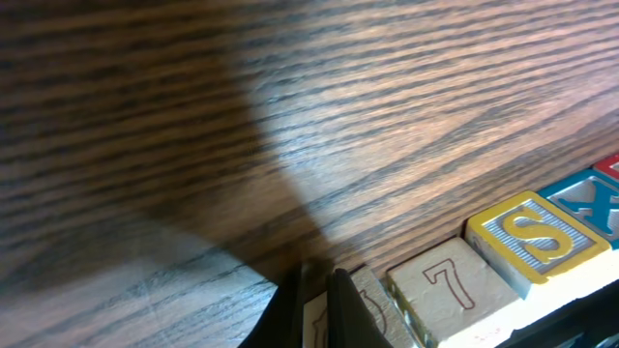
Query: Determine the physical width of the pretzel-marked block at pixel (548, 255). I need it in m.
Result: About 0.031 m.
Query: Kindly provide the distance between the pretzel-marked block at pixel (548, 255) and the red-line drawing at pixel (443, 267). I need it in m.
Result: About 0.031 m.
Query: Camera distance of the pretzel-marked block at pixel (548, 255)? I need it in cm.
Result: About 9.6 cm.
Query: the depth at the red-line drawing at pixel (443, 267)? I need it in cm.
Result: About 10.8 cm.
